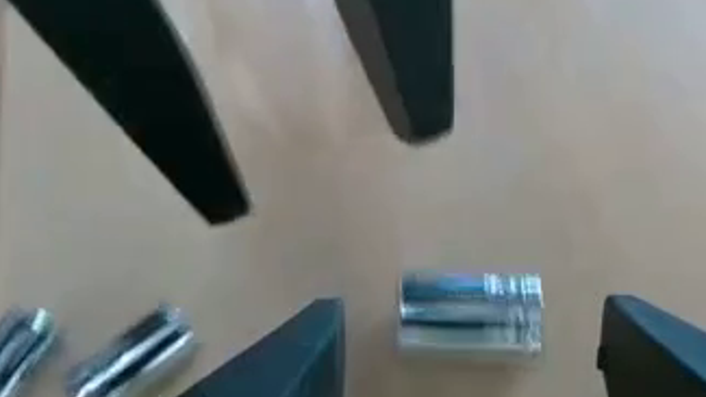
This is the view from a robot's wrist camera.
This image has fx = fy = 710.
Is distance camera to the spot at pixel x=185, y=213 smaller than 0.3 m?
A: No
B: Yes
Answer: B
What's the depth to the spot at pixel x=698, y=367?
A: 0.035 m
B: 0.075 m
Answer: B
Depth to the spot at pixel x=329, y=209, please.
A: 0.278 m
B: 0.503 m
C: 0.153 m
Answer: C
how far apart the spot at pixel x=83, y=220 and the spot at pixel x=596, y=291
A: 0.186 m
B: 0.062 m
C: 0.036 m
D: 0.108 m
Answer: D
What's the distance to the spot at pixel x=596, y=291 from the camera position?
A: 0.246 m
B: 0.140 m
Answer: B
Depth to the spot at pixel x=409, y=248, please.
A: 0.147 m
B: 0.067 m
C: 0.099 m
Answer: A
